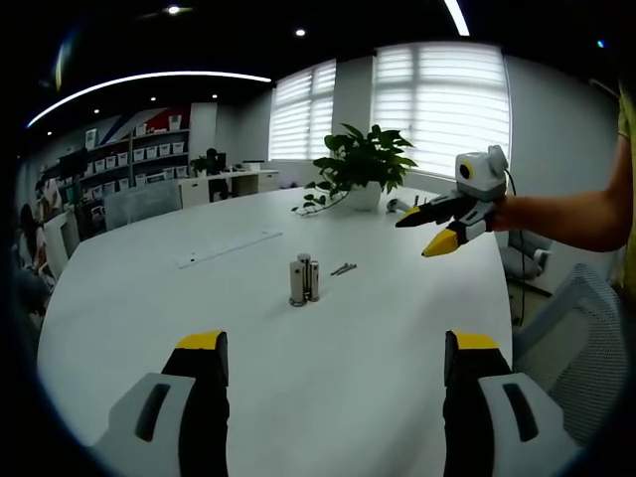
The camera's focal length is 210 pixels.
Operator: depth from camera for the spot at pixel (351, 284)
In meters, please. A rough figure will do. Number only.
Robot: 0.35
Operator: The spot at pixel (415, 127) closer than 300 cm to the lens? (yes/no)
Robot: Yes.
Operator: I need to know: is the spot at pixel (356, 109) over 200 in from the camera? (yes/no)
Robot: No.
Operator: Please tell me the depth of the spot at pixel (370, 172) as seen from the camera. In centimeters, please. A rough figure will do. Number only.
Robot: 72
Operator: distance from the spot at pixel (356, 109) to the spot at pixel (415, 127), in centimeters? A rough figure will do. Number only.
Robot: 87
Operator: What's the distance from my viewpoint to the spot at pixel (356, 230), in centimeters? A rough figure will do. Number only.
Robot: 62
